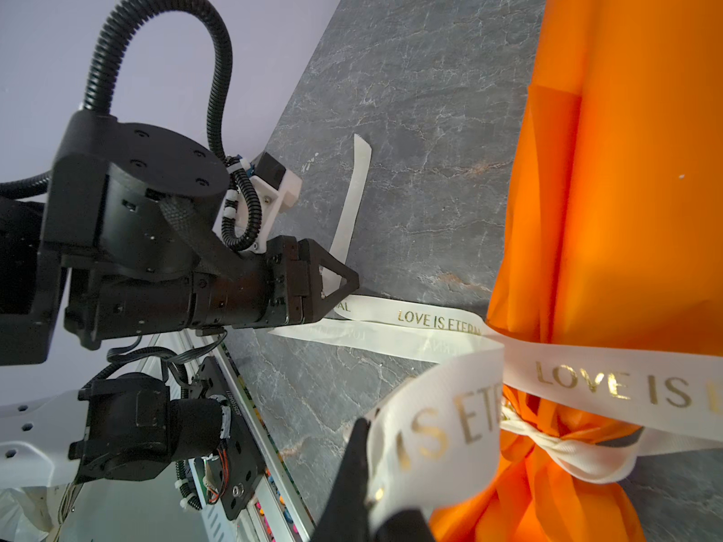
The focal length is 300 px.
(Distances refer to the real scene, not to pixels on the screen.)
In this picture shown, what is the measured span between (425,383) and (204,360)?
0.48m

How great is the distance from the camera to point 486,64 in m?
0.30

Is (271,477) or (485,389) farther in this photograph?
(271,477)

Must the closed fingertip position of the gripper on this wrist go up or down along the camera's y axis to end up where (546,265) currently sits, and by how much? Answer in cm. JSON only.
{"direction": "up", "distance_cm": 5.0}

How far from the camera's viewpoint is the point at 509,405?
0.515 feet

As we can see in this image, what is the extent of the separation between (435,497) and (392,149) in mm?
338

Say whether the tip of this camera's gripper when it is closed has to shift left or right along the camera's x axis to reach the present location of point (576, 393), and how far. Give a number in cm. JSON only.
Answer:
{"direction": "right", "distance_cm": 9.0}

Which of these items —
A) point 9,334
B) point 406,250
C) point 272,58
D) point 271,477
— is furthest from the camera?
point 272,58

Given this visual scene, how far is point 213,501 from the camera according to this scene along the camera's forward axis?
37.2cm

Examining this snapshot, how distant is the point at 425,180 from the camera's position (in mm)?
309

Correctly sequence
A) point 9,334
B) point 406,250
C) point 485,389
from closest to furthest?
point 485,389, point 9,334, point 406,250

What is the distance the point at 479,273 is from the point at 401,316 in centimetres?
8.0

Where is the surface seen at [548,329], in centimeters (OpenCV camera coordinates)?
(9.0, 2.6, 14.4)

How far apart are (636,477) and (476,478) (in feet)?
0.57

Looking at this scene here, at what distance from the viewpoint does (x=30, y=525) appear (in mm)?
682

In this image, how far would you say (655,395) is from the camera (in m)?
0.11

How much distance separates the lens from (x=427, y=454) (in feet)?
0.22

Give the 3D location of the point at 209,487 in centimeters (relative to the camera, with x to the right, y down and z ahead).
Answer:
(-18.0, 24.2, 37.9)

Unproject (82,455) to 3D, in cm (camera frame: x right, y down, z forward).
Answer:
(-23.8, 14.7, 27.4)

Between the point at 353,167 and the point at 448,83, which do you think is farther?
the point at 353,167

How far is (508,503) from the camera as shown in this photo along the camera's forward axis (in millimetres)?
147

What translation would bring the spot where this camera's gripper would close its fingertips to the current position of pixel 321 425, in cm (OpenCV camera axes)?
(-4.2, 9.9, 21.9)

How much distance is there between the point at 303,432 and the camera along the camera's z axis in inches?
12.85

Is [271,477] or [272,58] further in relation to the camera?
[272,58]

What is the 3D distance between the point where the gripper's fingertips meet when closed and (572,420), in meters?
0.11

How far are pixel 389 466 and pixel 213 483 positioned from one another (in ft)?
1.36

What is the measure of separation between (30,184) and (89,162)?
5.7 centimetres
